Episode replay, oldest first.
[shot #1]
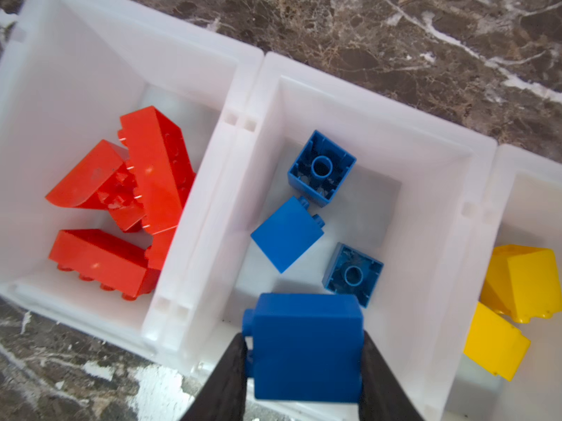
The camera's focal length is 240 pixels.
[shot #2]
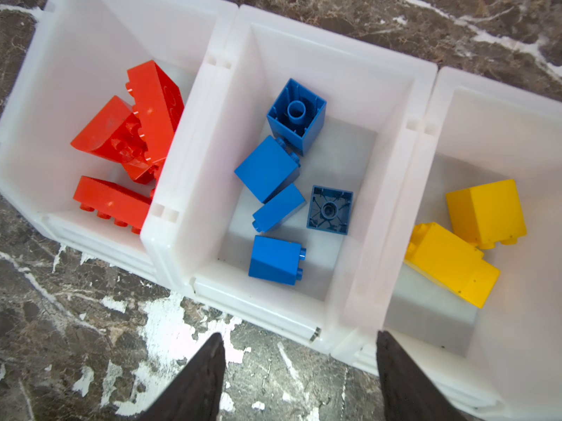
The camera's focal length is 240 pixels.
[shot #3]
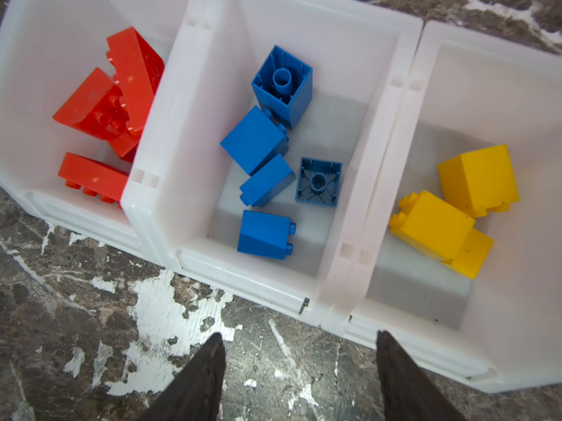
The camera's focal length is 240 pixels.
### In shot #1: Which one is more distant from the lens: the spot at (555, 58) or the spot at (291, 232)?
the spot at (555, 58)

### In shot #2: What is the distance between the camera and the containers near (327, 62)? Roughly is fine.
14 cm

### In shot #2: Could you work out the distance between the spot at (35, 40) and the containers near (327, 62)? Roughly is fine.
18 cm

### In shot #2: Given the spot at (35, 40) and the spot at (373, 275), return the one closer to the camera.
the spot at (373, 275)

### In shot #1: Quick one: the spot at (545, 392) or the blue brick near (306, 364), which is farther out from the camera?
the spot at (545, 392)

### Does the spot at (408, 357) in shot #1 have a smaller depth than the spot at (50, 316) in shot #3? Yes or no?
yes

